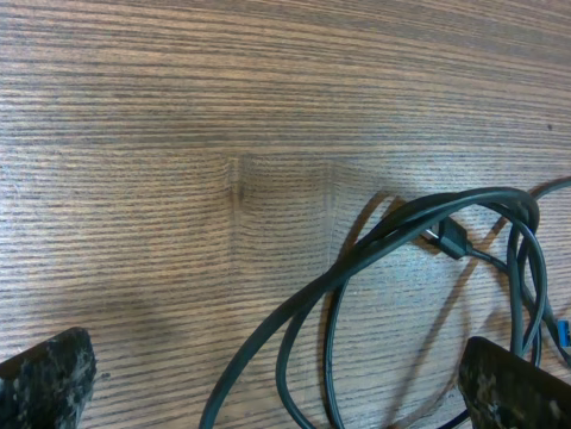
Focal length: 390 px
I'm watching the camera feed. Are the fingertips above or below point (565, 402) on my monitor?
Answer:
above
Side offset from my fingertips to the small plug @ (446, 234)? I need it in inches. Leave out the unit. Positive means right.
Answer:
+2.7
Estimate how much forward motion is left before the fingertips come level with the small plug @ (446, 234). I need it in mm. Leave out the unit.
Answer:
72
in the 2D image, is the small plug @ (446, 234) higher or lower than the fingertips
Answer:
higher
